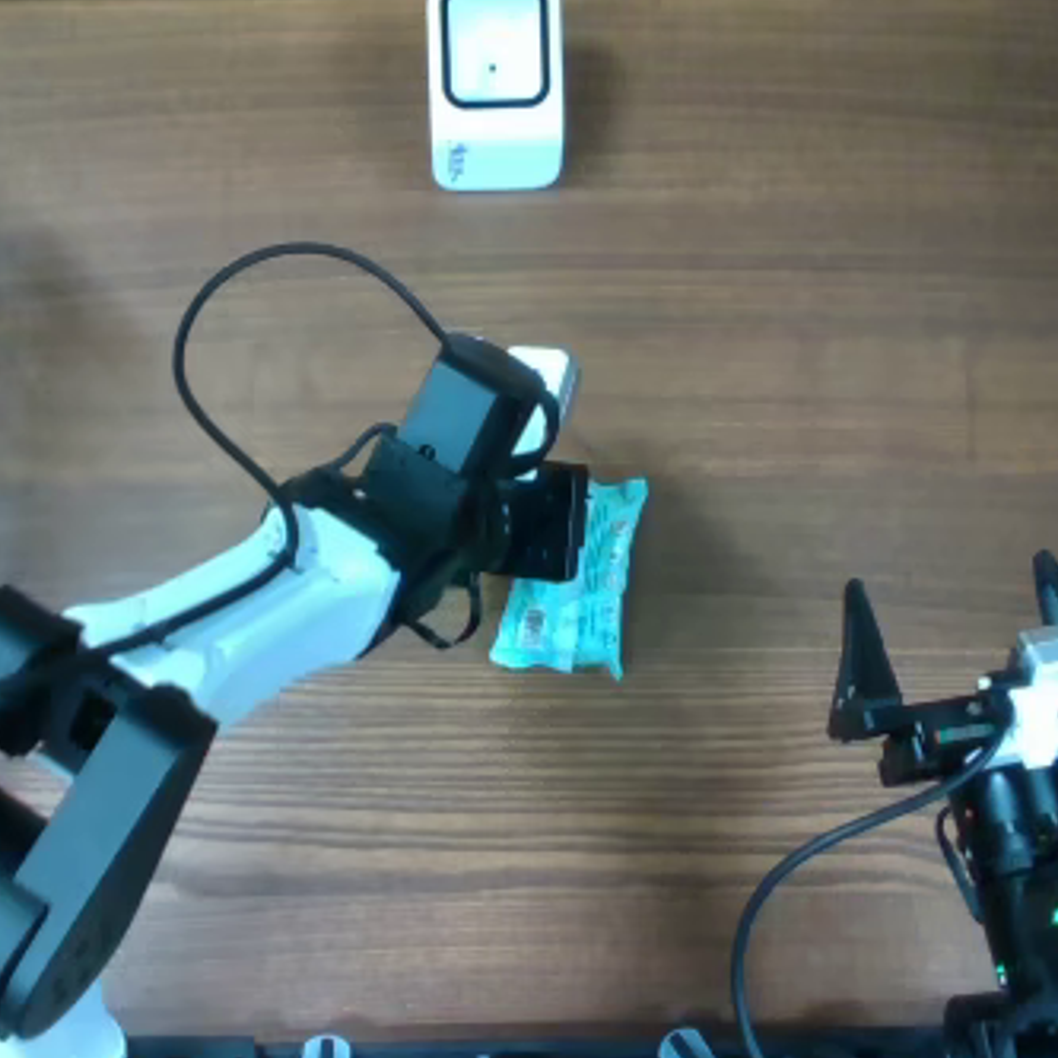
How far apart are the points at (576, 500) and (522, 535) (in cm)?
3.5
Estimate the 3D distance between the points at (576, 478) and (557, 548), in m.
0.040
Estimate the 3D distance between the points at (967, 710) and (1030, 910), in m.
0.099
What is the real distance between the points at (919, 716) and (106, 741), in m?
0.397
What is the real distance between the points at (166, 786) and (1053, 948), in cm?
38.9
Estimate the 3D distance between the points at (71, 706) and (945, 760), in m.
0.414
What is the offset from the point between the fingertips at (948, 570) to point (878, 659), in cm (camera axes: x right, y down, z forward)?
-4.7, 4.3, -4.0
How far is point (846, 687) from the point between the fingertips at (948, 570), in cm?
8.0
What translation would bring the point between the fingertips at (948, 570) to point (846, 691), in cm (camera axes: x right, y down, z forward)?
-5.3, 6.1, -0.2
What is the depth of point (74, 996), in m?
0.494
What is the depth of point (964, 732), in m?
0.679
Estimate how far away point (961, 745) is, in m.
0.678
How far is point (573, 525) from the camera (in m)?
0.793
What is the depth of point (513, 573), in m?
0.816
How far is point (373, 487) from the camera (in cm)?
70.8
